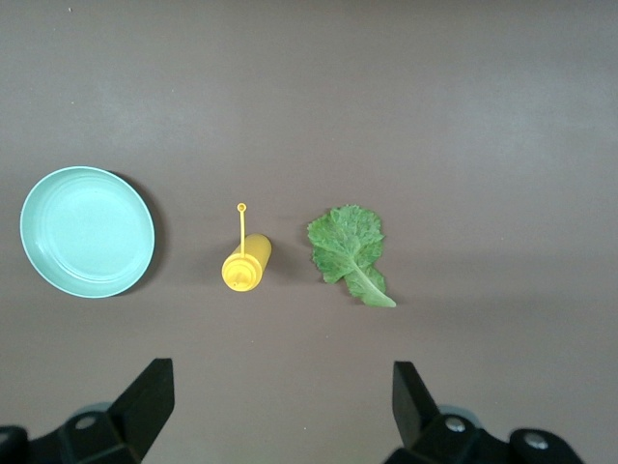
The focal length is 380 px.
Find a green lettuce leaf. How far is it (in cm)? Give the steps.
Pixel: (348, 249)
Edge pixels: (341, 207), (355, 296)
Apparent span = sqrt((355 - 341)^2 + (296 - 207)^2) = 90 px
True span ≈ 13.9 cm
Distance from the camera = focal length * true span / apparent span = 380 * 13.9 / 90 = 58.7 cm
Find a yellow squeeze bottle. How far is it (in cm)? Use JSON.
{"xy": [246, 263], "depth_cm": 43.0}
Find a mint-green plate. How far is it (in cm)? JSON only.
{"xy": [87, 232], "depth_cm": 57.0}
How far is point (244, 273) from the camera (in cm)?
42.8
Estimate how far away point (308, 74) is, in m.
0.537
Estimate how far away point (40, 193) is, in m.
0.546
